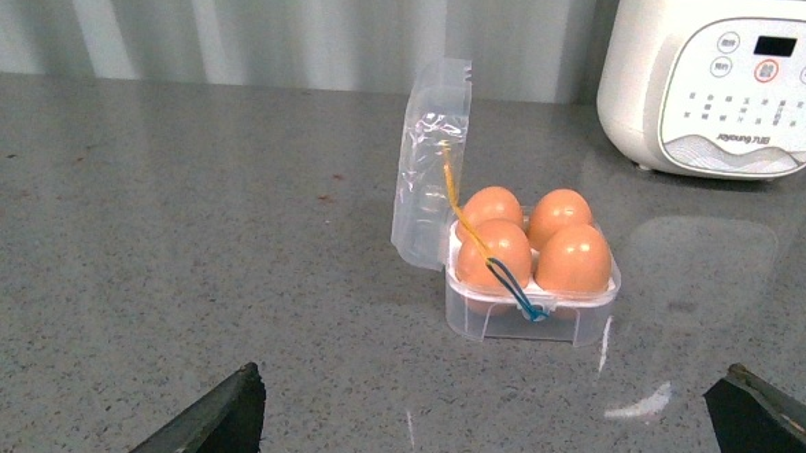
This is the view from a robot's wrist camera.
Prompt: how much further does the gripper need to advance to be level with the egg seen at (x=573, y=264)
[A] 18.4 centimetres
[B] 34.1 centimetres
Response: A

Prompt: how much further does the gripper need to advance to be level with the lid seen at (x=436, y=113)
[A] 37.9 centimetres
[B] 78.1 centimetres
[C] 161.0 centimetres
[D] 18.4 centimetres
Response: D

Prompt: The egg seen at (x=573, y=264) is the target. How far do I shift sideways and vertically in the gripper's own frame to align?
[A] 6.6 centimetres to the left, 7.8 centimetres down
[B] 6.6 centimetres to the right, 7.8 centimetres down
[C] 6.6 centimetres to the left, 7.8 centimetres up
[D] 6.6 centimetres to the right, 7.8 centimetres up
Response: B

